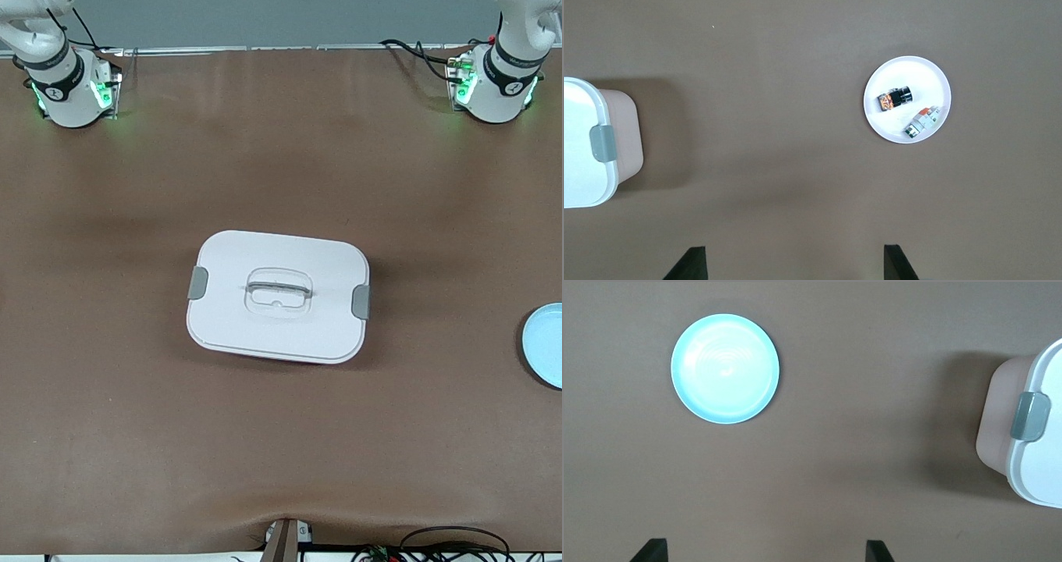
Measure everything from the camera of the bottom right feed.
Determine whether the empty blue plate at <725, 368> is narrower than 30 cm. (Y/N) Y.
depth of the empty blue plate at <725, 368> About 58.3 cm.
